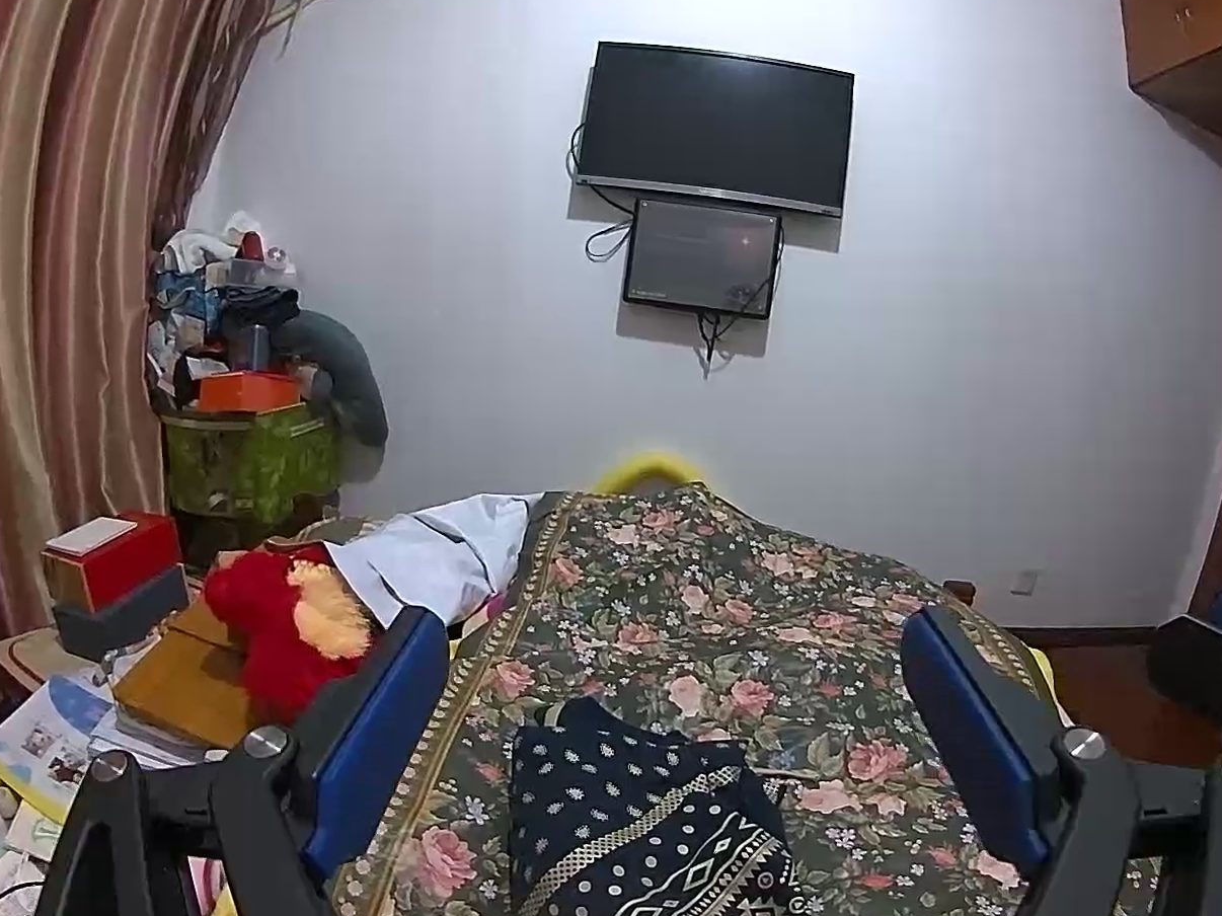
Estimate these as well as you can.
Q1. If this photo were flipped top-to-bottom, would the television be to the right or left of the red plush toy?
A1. Right.

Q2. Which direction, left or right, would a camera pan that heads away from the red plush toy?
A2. Right.

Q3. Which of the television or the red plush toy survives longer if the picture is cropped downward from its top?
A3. The red plush toy.

